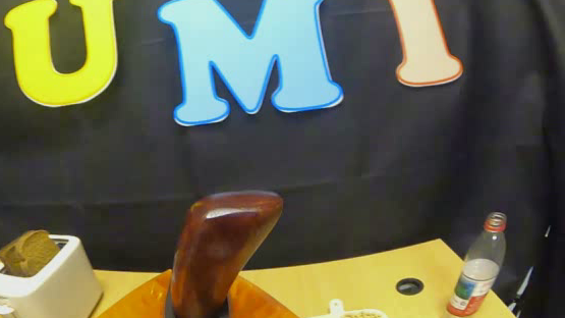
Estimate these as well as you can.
> Camera distance of the dark wooden spoon @ x=217, y=251? In mm, please.
87 millimeters
> I want the depth gap: how far behind the cooker @ x=43, y=290 is the surface at x=119, y=196? In mm, please.
329 millimeters
> Depth reading at the surface at x=155, y=252? In mm, please.
711 millimeters
> Which is closer to the camera if you compare the surface at x=112, y=106 and the surface at x=387, y=245?
the surface at x=112, y=106
> Estimate how far from the lens the surface at x=234, y=12 is. In mm, please.
603 millimeters
